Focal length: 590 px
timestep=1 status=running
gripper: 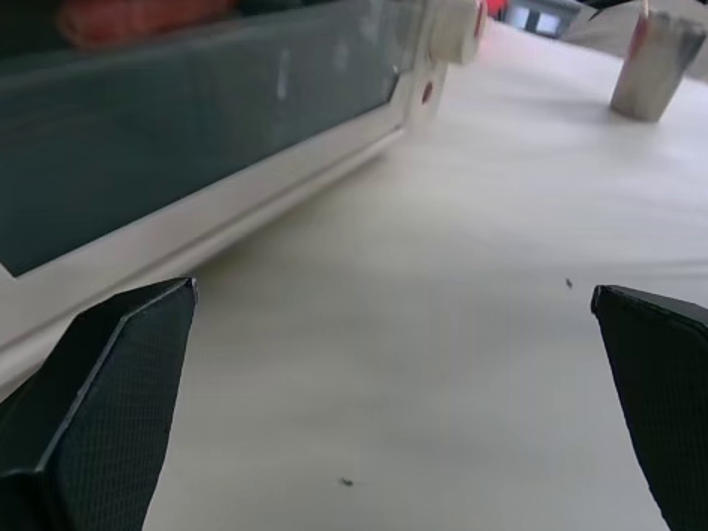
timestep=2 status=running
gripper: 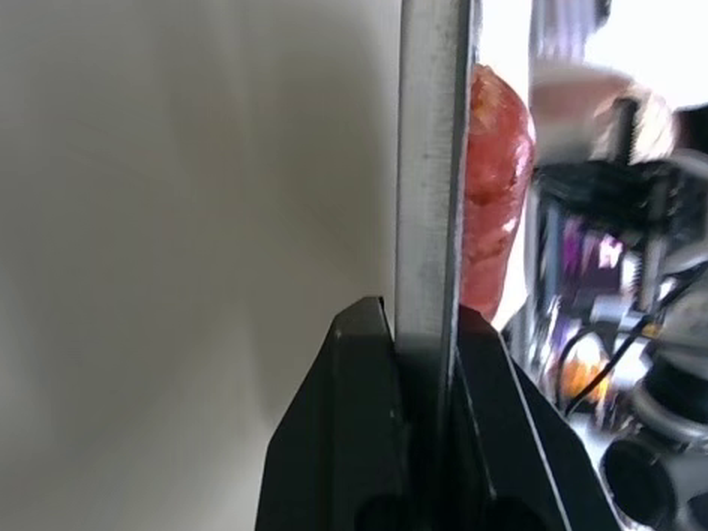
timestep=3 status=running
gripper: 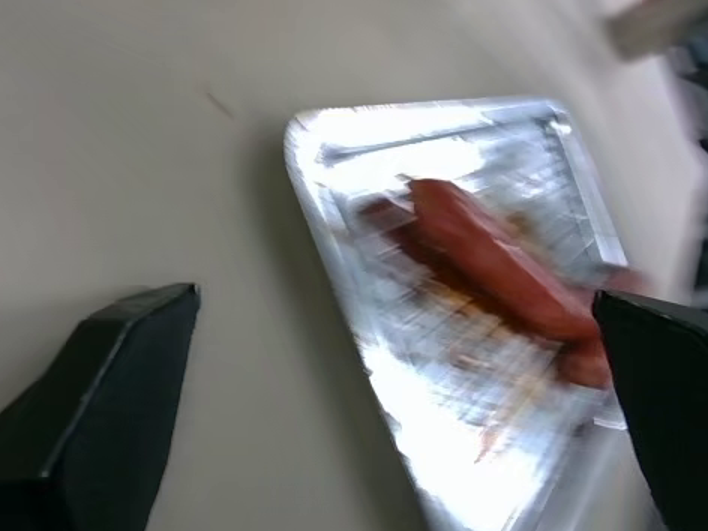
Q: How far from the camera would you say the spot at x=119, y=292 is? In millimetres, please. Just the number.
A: 97
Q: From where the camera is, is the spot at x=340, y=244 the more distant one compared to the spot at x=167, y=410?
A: Yes.
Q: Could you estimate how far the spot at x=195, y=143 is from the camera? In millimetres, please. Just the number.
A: 116
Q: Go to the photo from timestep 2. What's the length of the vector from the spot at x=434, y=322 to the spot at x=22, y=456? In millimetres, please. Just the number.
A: 62
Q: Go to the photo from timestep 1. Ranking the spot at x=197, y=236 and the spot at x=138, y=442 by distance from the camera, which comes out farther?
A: spot at x=197, y=236
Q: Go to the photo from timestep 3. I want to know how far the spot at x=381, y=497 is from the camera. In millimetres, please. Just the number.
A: 125
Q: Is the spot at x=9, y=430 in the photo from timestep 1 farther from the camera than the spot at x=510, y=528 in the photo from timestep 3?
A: No.
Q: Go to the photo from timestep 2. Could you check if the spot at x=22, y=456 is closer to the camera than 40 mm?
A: No.
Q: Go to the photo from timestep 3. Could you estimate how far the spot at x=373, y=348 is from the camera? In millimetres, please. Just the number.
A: 132
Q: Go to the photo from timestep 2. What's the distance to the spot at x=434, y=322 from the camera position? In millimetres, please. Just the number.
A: 67
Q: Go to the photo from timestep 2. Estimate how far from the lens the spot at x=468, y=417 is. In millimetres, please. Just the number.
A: 63
